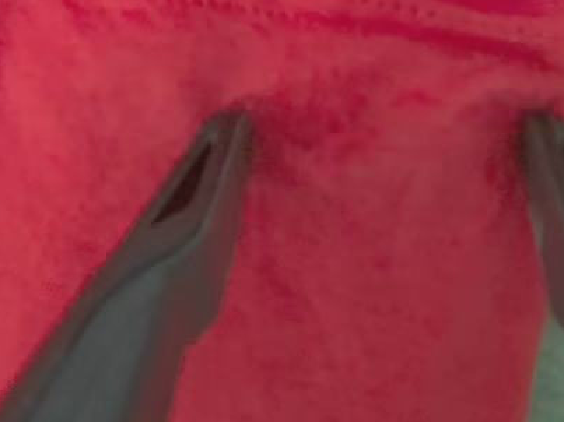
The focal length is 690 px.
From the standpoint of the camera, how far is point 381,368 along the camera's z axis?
0.11 metres

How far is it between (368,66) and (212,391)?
5.5 cm

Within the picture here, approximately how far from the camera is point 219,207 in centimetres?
9.1

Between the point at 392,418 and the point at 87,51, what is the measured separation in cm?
7.3

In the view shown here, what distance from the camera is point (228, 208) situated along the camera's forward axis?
0.308 ft

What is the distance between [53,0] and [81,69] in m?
0.01

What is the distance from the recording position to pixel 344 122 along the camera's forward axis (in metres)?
0.11

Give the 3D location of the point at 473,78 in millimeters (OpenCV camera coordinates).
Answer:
(30, -20, 102)

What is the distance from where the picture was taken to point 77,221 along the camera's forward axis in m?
0.11

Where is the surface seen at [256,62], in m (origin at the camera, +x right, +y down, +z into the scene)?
(-0.004, -0.023, 0.105)

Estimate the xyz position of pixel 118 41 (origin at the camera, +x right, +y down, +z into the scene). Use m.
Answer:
(-0.025, -0.026, 0.107)

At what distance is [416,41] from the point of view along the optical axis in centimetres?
10.1

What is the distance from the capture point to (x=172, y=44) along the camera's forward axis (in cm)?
10.6

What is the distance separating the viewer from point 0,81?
11.0 cm

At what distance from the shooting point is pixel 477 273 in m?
0.10
